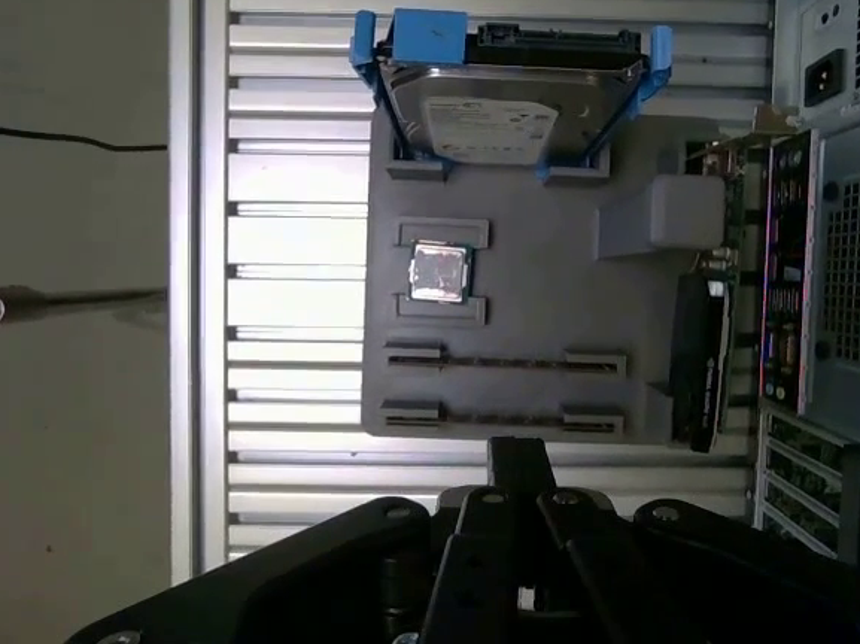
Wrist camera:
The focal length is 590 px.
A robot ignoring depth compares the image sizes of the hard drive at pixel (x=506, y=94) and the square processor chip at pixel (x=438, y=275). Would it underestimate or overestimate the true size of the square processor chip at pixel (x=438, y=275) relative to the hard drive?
Underestimate
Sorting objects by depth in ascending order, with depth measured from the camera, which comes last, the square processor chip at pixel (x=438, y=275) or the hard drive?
The square processor chip
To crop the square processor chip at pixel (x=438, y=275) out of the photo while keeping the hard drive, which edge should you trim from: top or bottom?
Bottom
